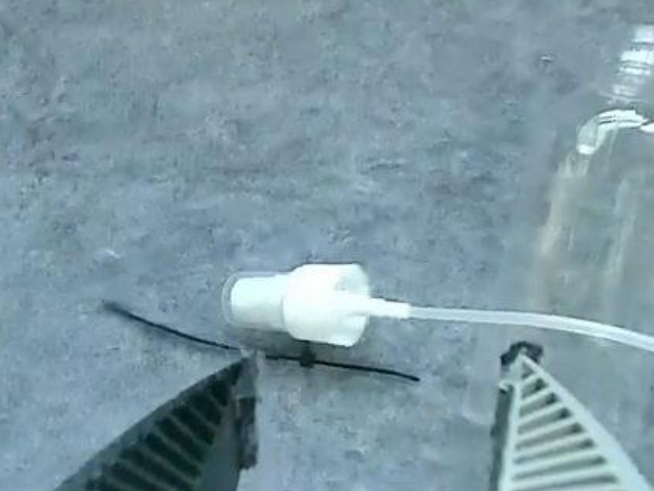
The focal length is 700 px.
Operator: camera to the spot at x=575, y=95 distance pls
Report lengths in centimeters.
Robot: It's about 21.8 centimeters away.
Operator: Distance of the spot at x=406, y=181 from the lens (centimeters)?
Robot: 22.4 centimeters or so.
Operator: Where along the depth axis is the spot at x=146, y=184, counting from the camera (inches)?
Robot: Roughly 9.6 inches.
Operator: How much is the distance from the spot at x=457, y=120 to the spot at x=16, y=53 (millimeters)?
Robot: Somewhere around 168 millimeters.
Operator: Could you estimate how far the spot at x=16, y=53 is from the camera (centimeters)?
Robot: 26.5 centimeters from the camera.
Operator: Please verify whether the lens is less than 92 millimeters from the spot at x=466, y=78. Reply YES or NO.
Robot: NO
